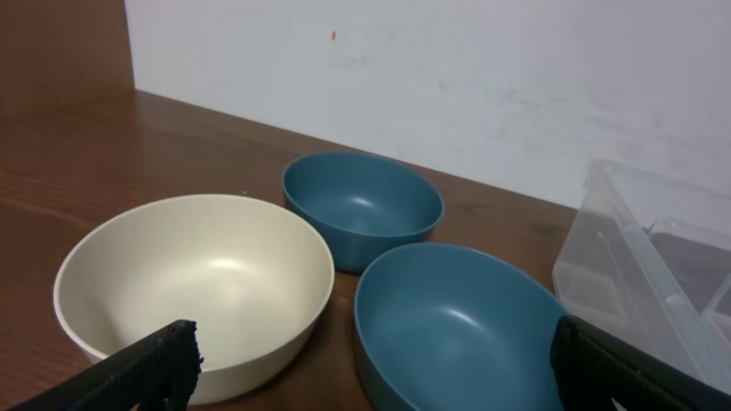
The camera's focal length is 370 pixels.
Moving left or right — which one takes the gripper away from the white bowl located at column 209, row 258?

right

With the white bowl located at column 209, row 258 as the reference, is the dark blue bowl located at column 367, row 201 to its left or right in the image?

right

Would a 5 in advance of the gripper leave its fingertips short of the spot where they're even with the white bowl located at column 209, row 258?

yes

